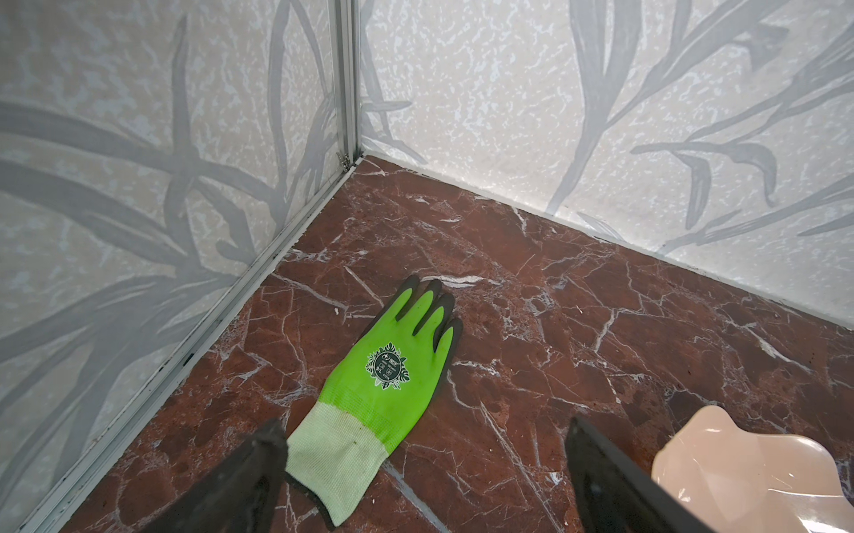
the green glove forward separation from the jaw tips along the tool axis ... 15.4 centimeters.
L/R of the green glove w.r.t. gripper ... Left.
